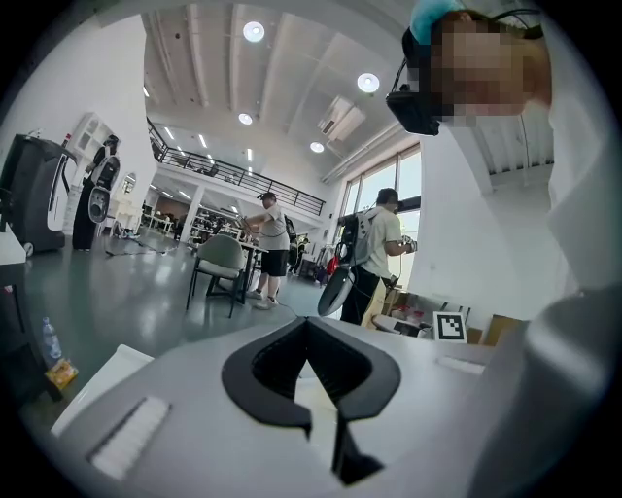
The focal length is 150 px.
the surface at (x=218, y=330) depth from viewpoint ... 106cm
farther target (the surface at (x=386, y=181), the surface at (x=272, y=239)) ... The surface at (x=386, y=181)
depth to the surface at (x=208, y=314) ... 123cm
the surface at (x=386, y=181) distance from the surface at (x=208, y=314) ... 528cm
the surface at (x=272, y=239) ↔ the surface at (x=218, y=330) distance ... 131cm
